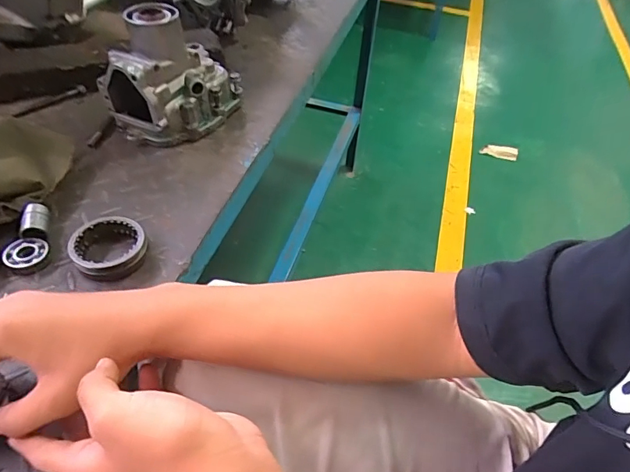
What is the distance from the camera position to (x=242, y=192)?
572 millimetres

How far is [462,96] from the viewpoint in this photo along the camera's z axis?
226.2cm

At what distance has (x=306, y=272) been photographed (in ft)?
4.288

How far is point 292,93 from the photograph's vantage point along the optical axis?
2.437 ft

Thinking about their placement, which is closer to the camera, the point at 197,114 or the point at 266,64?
the point at 197,114

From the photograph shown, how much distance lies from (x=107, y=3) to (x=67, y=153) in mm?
459

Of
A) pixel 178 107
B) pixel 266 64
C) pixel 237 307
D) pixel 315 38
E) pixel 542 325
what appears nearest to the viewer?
pixel 542 325

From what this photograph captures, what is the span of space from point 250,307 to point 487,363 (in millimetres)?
186

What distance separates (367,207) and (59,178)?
44.30 inches

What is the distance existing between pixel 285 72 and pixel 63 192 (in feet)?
1.406

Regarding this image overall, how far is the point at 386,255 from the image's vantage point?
143.8 cm

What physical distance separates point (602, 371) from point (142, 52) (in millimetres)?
601

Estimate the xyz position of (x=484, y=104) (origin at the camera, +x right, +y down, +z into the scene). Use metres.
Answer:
(0.867, -0.670, 2.254)

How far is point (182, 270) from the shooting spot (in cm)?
46.3

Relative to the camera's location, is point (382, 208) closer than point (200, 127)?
No

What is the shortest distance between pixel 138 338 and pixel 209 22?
2.334 ft

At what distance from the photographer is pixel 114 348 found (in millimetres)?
303

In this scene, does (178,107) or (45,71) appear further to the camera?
(45,71)

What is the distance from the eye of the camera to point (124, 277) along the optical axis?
0.452m

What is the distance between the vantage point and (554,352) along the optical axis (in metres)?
0.296

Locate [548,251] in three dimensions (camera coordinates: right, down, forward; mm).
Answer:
(176, 12, 323)

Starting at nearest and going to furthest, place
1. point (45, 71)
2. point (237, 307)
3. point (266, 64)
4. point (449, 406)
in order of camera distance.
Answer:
point (237, 307) → point (449, 406) → point (45, 71) → point (266, 64)

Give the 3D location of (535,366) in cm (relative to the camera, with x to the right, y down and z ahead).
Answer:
(16.0, 9.5, 30.8)
